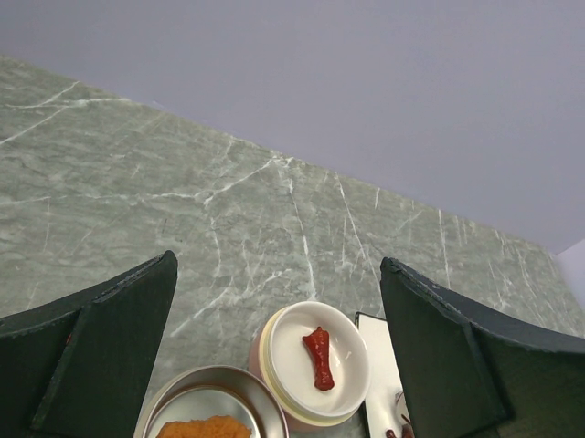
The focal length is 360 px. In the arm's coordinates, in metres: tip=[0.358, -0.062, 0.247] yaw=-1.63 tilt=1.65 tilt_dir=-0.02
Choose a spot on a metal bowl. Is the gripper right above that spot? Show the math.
Metal bowl: at (202, 392)
Where the gripper would land: (168, 410)
Error right in the image ≈ 0.025 m
Error up in the image ≈ 0.018 m
Image right, in the arm's axes = (cos(yaw), sin(yaw)) = (cos(-1.63), sin(-1.63)) = (-0.059, -0.998)
Image up, in the arm's axes = (-sin(yaw), cos(yaw)) = (0.998, -0.059)
Move = error right × image right + error up × image up = 0.025 × (-0.059, -0.998) + 0.018 × (0.998, -0.059) = (0.016, -0.026) m
Target = tip + move = (0.358, -0.062) + (0.016, -0.026) = (0.374, -0.088) m
Distance to move = √(0.016² + (-0.026)²) = 0.031 m
Lined up (within 0.02 m)? 0.031 ≥ 0.02, so no
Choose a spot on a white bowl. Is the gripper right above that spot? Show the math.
White bowl: at (289, 359)
Where the gripper would land: (168, 410)
Error right in the image ≈ 0.105 m
Error up in the image ≈ 0.060 m
Image right, in the arm's axes = (cos(yaw), sin(yaw)) = (cos(-1.63), sin(-1.63)) = (-0.059, -0.998)
Image up, in the arm's axes = (-sin(yaw), cos(yaw)) = (0.998, -0.059)
Move = error right × image right + error up × image up = 0.105 × (-0.059, -0.998) + 0.060 × (0.998, -0.059) = (0.054, -0.108) m
Target = tip + move = (0.358, -0.062) + (0.054, -0.108) = (0.412, -0.170) m
Distance to move = √(0.054² + (-0.108)²) = 0.121 m
Lined up (within 0.02 m)? 0.121 ≥ 0.02, so no
